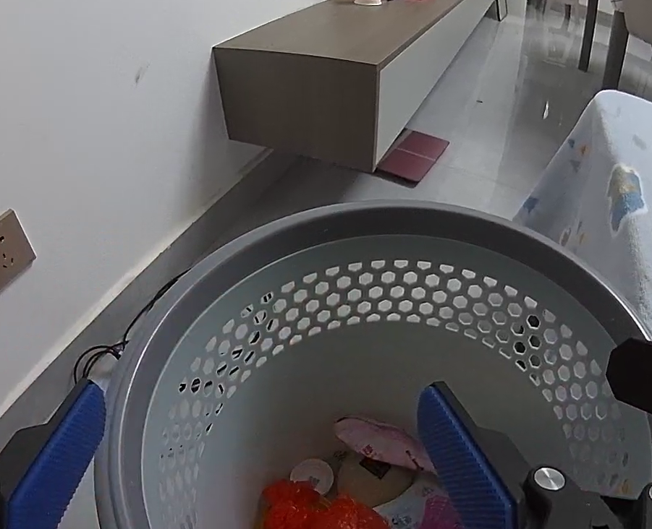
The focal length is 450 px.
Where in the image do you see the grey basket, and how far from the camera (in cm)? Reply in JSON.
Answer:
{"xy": [334, 231], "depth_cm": 25.7}

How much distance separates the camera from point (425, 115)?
137.5 cm

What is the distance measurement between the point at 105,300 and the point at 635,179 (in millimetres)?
764

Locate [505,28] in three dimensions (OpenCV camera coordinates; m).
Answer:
(1.272, -1.579, 2.543)

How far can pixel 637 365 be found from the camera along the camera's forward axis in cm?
10.4

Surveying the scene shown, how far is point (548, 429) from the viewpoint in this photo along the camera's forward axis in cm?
25.2

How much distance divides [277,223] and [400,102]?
0.69 m

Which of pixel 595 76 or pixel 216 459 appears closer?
pixel 216 459

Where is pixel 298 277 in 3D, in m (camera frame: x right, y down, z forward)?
(-0.016, 0.007, 0.263)

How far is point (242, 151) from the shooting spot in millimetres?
941

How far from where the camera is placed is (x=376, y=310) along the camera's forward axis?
301 mm

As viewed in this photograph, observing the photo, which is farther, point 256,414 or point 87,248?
point 87,248

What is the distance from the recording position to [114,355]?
2.289 ft

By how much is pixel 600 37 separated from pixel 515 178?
2841mm

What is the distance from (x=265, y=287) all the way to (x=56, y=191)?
46.2cm

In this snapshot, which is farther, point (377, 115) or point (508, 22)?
point (508, 22)

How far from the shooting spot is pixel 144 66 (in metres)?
0.61

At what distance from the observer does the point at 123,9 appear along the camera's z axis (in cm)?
53.2
